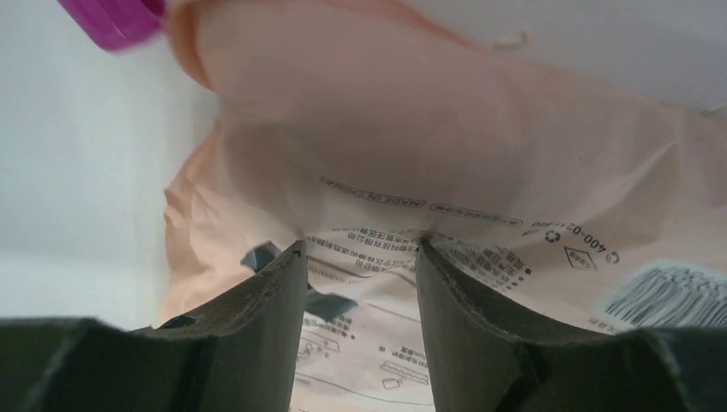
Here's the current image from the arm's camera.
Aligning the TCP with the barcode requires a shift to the right.
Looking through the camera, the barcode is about 0.159 m away.
